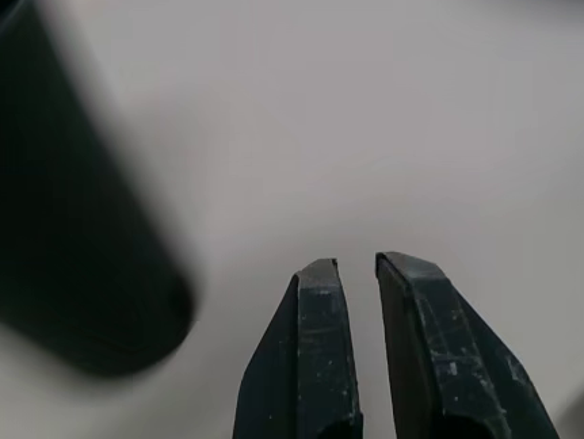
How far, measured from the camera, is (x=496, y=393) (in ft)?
0.210

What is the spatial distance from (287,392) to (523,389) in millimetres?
29

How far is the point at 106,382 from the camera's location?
0.177 m

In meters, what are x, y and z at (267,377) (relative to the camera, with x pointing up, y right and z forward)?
(-0.020, -0.003, 0.069)

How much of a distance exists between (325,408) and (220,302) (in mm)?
128

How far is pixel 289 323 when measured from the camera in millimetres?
78

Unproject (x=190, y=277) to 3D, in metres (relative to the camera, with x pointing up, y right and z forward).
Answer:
(-0.021, -0.037, 0.197)

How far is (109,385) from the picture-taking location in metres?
0.176

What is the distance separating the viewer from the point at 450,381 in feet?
0.213

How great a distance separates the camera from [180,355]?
0.582ft

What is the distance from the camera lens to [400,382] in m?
0.081

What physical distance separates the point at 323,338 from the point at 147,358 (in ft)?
0.397

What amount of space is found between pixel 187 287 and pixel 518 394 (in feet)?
0.462

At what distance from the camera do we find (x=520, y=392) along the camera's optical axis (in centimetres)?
6.4

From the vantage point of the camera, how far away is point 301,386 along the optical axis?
2.57 inches

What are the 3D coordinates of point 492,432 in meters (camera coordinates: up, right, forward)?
(-0.024, 0.023, 0.060)
